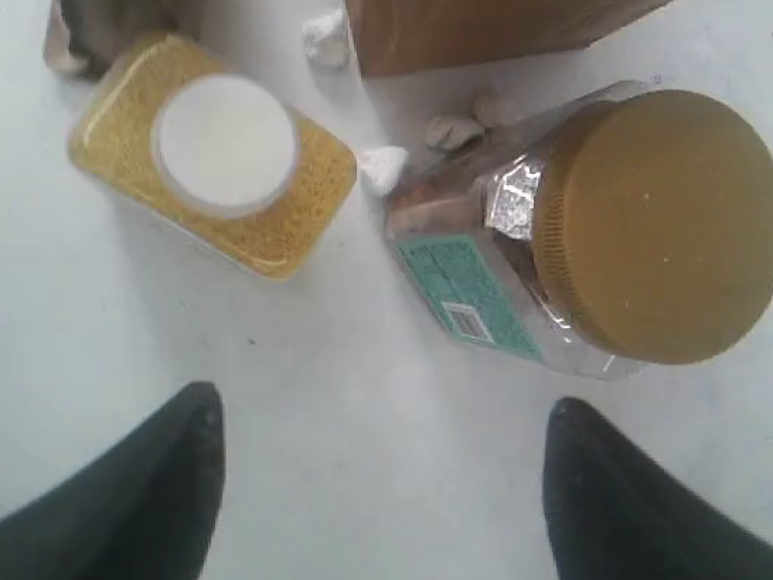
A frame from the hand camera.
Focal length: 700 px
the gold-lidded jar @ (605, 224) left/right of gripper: Right
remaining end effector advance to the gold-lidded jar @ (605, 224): 11.1 cm
